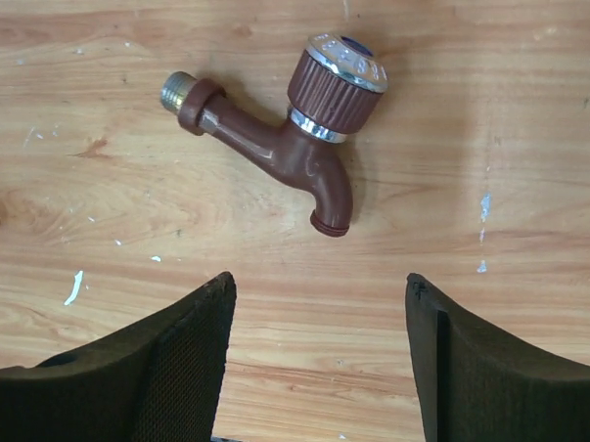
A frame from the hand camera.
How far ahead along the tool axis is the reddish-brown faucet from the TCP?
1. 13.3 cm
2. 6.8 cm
2.
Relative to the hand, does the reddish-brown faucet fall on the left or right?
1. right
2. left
2.
